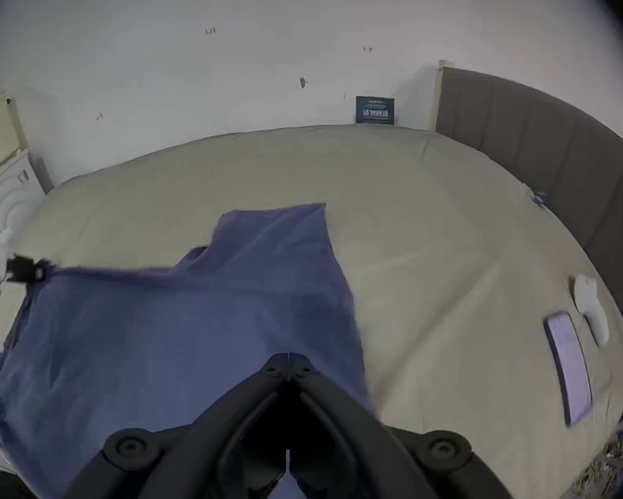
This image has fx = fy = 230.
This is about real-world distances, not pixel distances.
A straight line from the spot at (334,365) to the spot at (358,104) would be 982 mm long.
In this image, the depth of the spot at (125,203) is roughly 428 mm.
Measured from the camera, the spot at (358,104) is 827 mm away.
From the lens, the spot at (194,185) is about 459 mm away.
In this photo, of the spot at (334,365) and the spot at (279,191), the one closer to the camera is the spot at (334,365).
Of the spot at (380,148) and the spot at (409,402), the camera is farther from the spot at (380,148).
